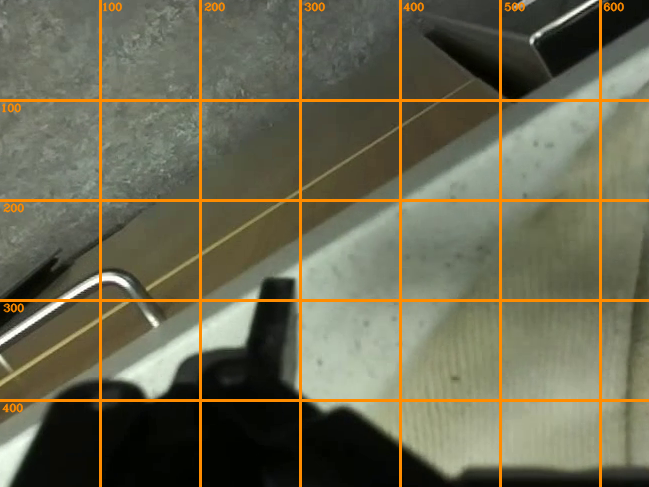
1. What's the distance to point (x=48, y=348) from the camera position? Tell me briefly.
Close to 40.6 cm.
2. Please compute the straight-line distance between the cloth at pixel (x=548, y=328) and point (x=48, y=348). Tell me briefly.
Somewhere around 30.3 cm.
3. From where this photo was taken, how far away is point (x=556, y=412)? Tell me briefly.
The depth is 19.6 cm.
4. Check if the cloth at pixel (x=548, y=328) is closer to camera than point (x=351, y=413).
No
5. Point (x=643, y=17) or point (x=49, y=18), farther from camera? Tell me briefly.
Point (x=49, y=18) is more distant.
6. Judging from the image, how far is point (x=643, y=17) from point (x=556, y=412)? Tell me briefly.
Best guess: 12.3 cm.
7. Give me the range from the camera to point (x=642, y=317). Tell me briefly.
Roughly 18.8 cm.
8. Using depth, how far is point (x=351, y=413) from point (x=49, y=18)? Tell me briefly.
Roughly 113.1 cm.
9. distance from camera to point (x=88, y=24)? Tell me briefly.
I'd estimate 108.8 cm.
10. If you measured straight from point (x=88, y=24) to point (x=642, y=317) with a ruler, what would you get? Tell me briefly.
Roughly 105.7 cm in a straight line.
